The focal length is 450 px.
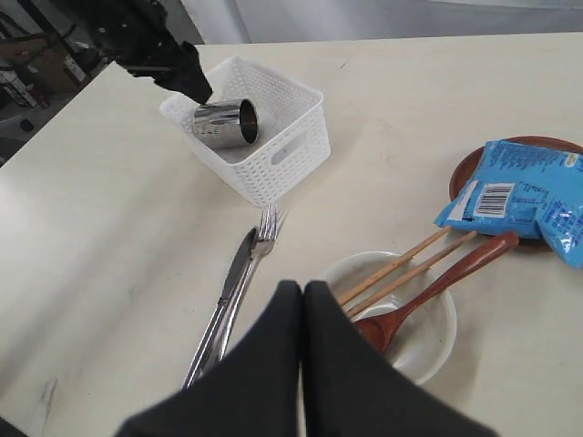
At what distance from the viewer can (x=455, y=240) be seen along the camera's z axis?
45.2 centimetres

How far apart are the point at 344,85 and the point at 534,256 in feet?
1.260

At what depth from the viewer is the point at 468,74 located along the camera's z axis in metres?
0.619

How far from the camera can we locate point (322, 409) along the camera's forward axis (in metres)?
0.065

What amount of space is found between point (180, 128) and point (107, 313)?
251mm

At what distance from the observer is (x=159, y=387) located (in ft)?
1.470

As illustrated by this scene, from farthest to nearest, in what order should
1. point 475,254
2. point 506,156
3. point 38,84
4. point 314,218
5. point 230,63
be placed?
point 38,84
point 230,63
point 314,218
point 506,156
point 475,254

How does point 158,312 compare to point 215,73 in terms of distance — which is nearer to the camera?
point 158,312

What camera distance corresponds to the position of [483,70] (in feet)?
2.015

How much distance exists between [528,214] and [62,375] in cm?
50.0

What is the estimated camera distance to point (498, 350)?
14.80 inches

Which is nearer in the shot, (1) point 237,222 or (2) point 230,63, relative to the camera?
(1) point 237,222

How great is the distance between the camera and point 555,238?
379mm

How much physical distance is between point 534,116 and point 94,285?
22.56 inches

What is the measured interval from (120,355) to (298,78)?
0.488 metres

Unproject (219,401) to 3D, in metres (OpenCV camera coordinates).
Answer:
(-0.010, 0.028, 0.062)

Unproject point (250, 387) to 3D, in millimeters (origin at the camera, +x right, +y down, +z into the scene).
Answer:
(-6, 28, 67)

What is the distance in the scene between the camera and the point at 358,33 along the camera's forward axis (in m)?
1.087

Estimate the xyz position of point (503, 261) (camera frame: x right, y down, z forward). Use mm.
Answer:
(199, 58, 424)

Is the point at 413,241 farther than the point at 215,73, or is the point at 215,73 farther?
the point at 215,73

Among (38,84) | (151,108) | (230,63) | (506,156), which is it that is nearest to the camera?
(506,156)

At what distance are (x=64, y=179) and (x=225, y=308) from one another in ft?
1.439

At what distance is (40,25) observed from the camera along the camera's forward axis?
2897 millimetres
